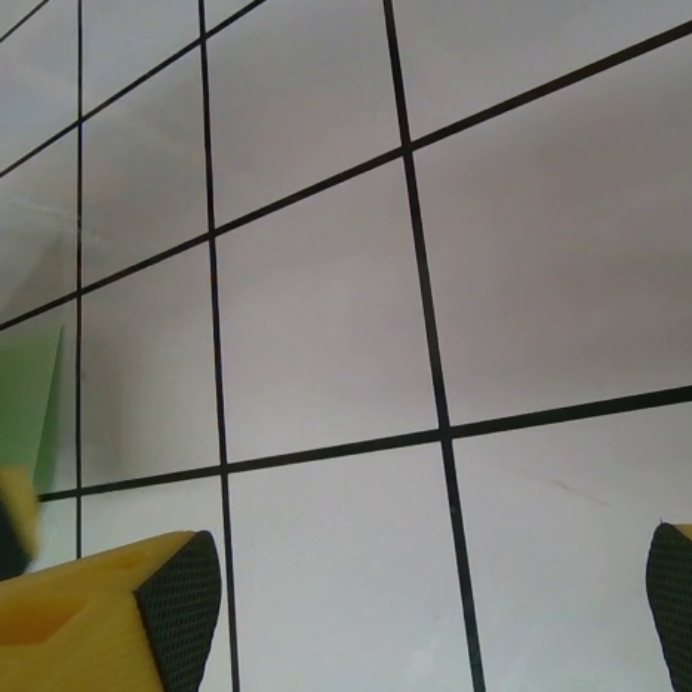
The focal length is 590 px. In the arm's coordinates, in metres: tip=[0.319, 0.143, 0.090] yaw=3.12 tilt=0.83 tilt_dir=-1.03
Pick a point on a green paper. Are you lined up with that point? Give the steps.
Green paper: pixel (3, 381)
Where the gripper would land, going straight down: (580, 516)
Gap right in the picture ≈ -0.319 m
Gap up in the picture ≈ 0.064 m
Picture right, in the arm's axes = (cos(yaw), sin(yaw)) = (cos(3.12), sin(3.12)) = (-1.000, 0.022)
Picture up, in the arm's axes = (-sin(yaw), cos(yaw)) = (-0.022, -1.000)
Move = gap right × picture right + gap up × picture up = -0.319 × (-1.000, 0.022) + 0.064 × (-0.022, -1.000) = (0.318, -0.071) m
Goal = tip + move = (0.319, 0.143) + (0.318, -0.071) = (0.637, 0.072) m
Distance to move = √(0.318² + (-0.071)²) = 0.326 m
Lined up (within 0.02 m)? 0.326 ≥ 0.02, so no
